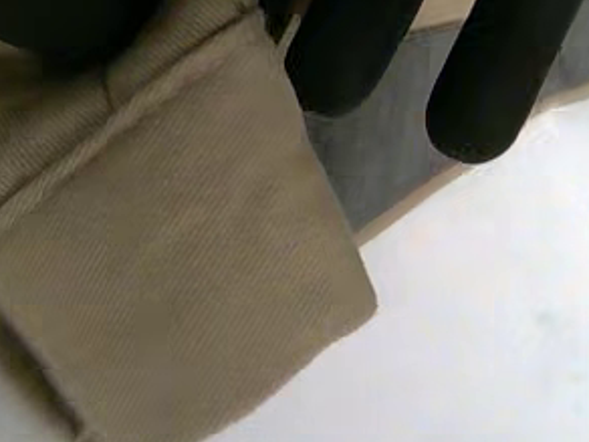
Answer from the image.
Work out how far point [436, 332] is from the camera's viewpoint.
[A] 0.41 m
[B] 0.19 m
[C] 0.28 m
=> [B]
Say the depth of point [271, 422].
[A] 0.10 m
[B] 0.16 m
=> [B]
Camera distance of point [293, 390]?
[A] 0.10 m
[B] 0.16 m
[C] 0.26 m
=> [B]
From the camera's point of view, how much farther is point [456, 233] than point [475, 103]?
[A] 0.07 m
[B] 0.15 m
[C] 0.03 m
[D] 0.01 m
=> [A]
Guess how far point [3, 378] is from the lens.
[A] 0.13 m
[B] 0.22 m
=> [A]
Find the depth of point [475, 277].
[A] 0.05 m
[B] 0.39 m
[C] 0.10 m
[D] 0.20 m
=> [D]
